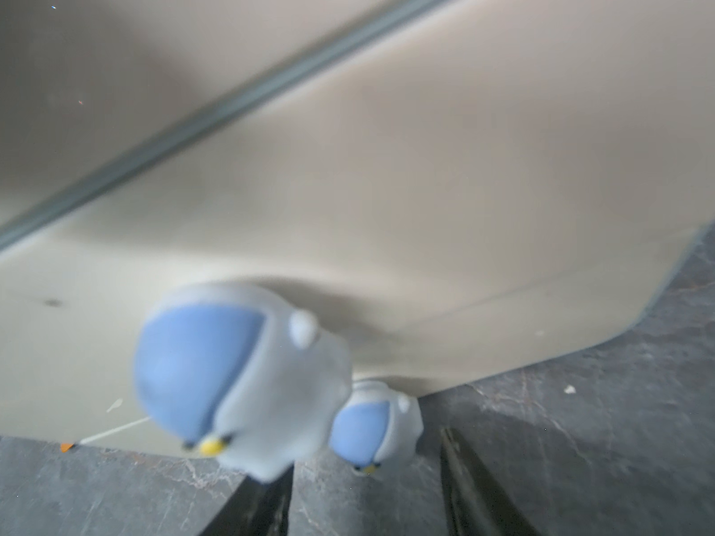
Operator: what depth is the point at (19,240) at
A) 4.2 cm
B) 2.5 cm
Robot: A) 4.2 cm
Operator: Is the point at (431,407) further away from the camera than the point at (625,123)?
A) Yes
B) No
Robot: A) Yes
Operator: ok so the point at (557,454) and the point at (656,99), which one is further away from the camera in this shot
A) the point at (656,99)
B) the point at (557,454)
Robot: B) the point at (557,454)
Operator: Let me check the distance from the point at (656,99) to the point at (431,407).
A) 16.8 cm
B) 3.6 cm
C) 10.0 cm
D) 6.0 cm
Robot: C) 10.0 cm
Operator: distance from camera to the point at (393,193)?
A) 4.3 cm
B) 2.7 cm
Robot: A) 4.3 cm
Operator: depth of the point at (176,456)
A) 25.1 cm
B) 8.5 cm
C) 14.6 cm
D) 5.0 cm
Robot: C) 14.6 cm
